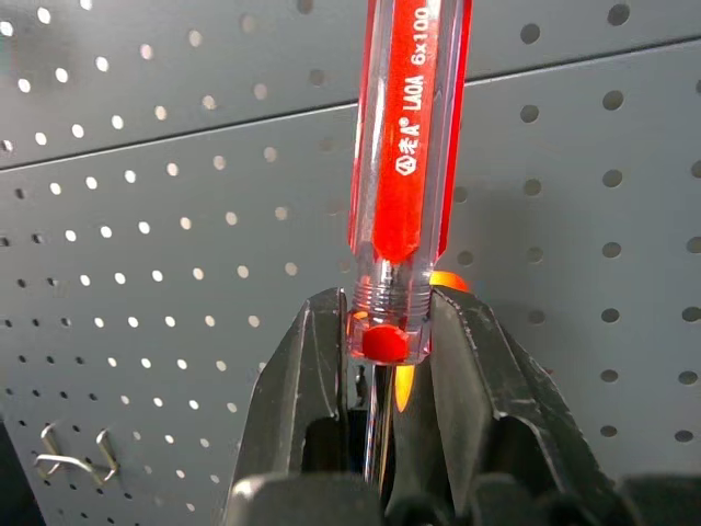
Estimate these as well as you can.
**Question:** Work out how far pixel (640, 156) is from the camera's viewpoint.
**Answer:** 14.2 cm

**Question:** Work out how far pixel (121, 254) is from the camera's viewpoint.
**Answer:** 22.1 cm

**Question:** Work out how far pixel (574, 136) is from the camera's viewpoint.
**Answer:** 14.5 cm

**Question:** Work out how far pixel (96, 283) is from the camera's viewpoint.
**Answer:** 23.2 cm

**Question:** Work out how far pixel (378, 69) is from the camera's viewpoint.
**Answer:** 8.8 cm

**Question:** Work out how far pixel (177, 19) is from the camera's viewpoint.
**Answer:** 17.5 cm

